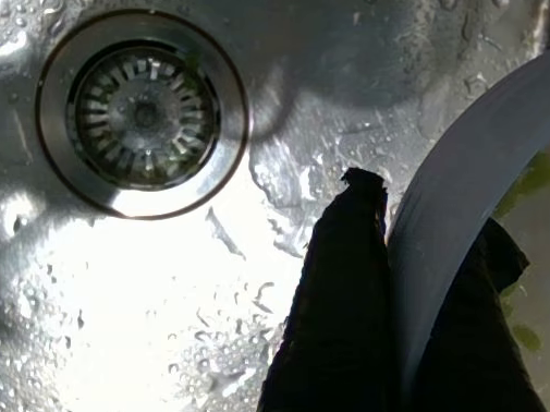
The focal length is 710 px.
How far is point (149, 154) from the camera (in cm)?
40.9
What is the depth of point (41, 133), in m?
0.396
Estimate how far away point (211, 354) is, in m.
0.449
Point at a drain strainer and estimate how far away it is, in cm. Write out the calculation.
Pixel: (141, 98)
Endpoints: (106, 16), (177, 213)
Apparent span = sqrt((177 - 106)^2 + (213 - 16)^2) = 209 px
Physical span ≈ 11.5 cm
Depth = focal length * physical span / apparent span = 710 * 11.5 / 209 = 39.1 cm
